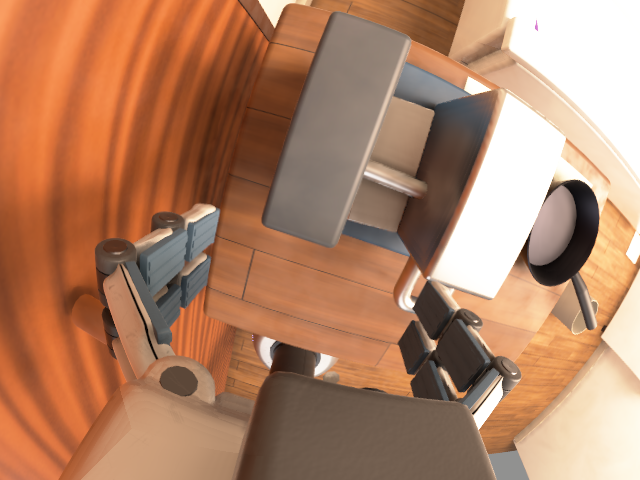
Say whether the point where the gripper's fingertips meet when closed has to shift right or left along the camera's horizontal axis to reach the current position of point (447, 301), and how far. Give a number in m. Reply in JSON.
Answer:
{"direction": "right", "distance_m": 0.063}

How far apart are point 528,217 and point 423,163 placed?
111 millimetres

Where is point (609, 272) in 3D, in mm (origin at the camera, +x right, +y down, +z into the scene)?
(2138, 240, 1248)

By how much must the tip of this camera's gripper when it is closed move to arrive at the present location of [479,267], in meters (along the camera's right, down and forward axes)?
(0.111, -0.005, 0.022)

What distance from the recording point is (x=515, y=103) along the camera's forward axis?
0.129 m

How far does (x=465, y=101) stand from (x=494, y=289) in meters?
0.144

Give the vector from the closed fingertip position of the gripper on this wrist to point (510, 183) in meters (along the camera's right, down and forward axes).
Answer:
(0.124, -0.060, 0.000)

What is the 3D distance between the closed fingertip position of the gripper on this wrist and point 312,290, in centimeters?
21.0

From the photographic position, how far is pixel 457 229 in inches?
6.35

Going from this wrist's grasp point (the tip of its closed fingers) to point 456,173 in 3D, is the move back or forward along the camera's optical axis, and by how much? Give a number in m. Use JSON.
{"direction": "forward", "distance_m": 0.022}

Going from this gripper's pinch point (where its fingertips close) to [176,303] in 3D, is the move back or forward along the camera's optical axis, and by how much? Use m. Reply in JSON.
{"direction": "back", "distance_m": 0.035}

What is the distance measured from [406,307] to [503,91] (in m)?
0.187

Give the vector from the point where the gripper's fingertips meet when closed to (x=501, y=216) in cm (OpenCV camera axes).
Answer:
(12.1, -3.9, 0.8)

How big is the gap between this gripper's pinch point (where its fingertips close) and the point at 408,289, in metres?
0.110

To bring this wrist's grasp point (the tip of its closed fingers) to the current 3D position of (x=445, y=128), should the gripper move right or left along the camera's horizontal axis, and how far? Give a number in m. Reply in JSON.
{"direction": "right", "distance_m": 0.107}

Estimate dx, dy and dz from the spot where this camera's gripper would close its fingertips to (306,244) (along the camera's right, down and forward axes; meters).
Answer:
(-0.015, -0.019, 0.184)

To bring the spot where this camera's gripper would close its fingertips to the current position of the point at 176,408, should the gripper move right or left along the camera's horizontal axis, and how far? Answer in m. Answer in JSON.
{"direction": "left", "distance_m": 0.023}

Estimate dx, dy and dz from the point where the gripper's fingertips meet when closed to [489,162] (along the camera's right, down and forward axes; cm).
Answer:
(10.5, -7.1, -0.3)

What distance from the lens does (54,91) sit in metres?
0.097

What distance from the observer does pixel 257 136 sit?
288mm
